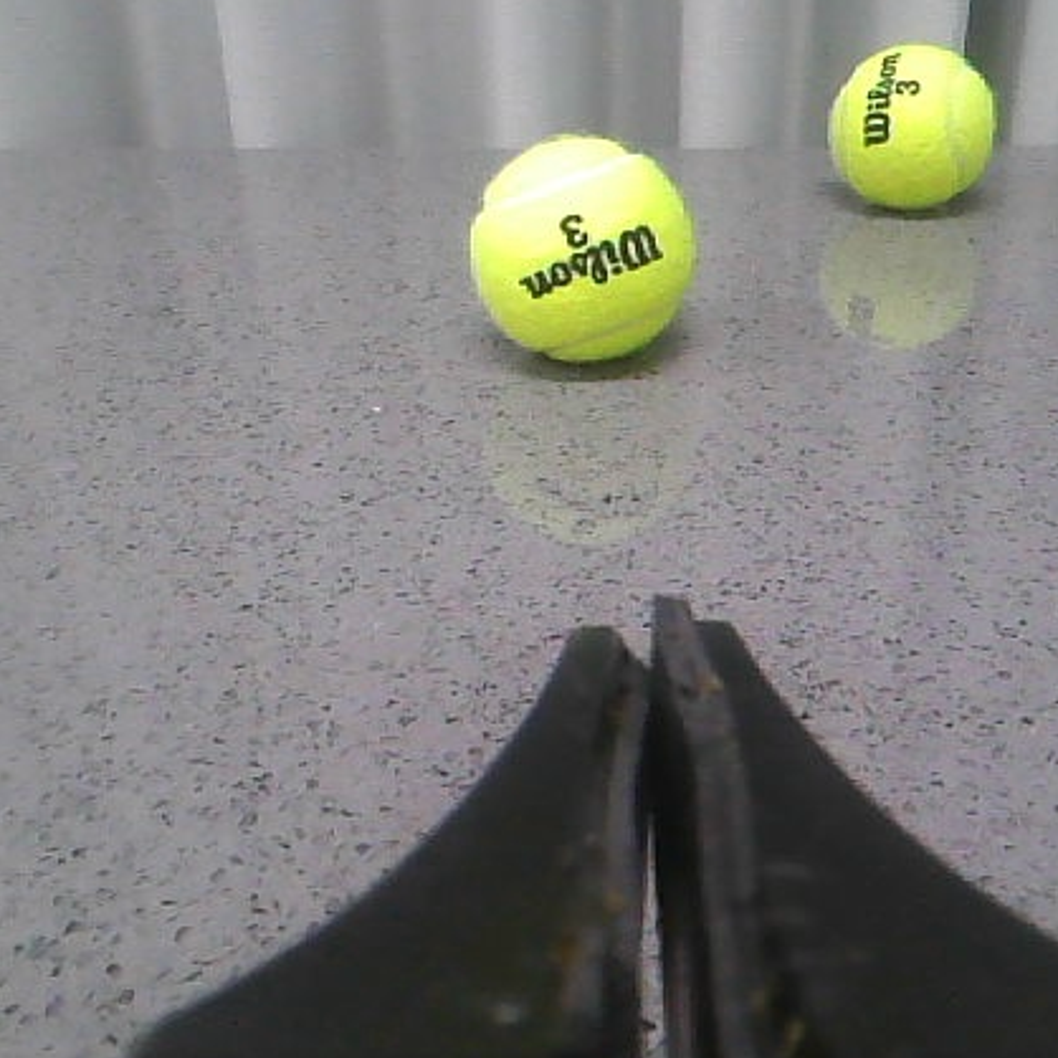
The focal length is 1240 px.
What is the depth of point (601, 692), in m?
0.097
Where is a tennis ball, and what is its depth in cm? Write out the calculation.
Position in the image: (583, 249)
Opposite edges: (582, 137), (582, 363)
Size in the image = 363 - 137 = 226 px
Physical size: about 6.6 cm
Depth = focal length * physical size / size in the image = 1240 * 6.6 / 226 = 36.2 cm
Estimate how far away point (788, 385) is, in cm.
37.1
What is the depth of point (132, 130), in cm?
64.2
